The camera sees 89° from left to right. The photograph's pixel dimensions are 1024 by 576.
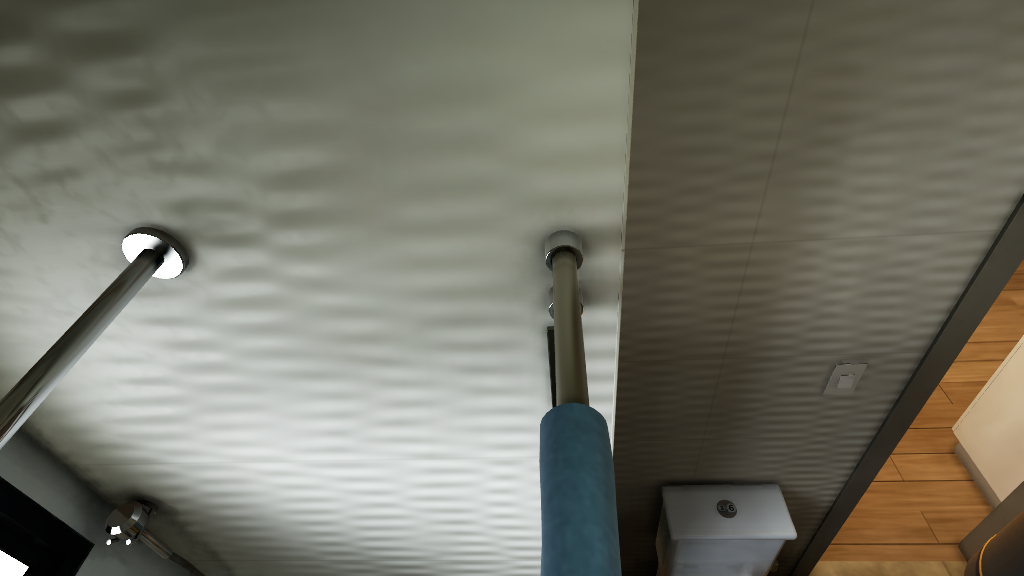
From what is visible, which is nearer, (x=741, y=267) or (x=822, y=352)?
(x=741, y=267)

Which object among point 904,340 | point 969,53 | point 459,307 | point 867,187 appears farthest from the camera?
point 904,340

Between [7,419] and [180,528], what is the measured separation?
729mm

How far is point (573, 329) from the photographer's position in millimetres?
414

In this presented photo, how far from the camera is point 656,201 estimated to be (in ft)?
3.409

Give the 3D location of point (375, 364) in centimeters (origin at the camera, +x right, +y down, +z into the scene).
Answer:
(-16.7, 9.4, 64.5)

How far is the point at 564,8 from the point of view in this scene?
379 mm

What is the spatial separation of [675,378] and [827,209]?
0.559m

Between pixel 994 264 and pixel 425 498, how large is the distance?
4.040 ft

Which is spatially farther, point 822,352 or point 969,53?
point 822,352

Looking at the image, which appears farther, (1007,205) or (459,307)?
(1007,205)

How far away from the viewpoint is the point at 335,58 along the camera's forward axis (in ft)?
1.339

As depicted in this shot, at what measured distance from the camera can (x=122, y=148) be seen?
0.466m

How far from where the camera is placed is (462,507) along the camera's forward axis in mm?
875

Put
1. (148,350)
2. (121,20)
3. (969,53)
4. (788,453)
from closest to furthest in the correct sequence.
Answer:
(121,20), (148,350), (969,53), (788,453)

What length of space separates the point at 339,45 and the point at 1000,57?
103.1cm

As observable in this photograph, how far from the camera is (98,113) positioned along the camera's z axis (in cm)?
44.5

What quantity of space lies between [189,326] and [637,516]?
1705mm

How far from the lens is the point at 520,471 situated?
0.794m

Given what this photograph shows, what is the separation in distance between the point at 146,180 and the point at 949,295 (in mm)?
1479

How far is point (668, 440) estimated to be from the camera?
1572 millimetres

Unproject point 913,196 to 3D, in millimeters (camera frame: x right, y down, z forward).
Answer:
(771, -176, 1010)

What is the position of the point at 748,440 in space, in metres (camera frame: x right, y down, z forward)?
(0.700, 0.451, 1.556)
